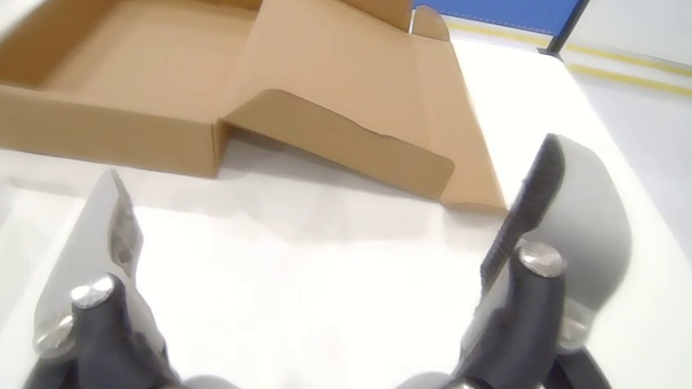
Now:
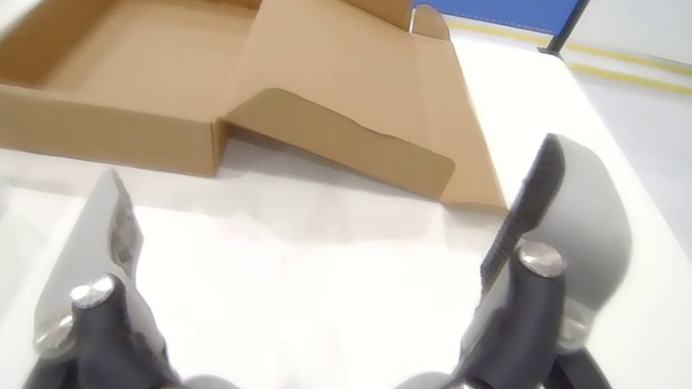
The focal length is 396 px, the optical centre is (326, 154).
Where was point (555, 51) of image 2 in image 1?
[555, 51]
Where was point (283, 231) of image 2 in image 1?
[284, 232]
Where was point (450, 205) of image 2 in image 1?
[449, 206]
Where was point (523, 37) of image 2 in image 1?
[523, 37]
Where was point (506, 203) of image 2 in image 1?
[506, 203]
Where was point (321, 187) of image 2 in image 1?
[321, 188]
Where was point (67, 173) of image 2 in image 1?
[68, 174]
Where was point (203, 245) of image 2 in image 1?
[204, 245]
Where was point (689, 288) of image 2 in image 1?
[688, 288]
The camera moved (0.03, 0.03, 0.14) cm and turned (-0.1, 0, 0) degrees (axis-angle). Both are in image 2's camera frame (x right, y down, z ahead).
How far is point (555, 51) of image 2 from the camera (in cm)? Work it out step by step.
Same point in image 1: (555, 51)
Lens distortion: too large to triangulate
Estimated depth ≈ 247.5 cm
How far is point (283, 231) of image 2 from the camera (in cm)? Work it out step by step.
Same point in image 1: (284, 232)
Lens distortion: small
With the camera's turn undone = (284, 232) rotated by (0.1, 0, 0) degrees = (284, 231)
Shift in x = 284 − 283 = 1 px, too small to triangulate
Estimated depth ≈ 31.6 cm
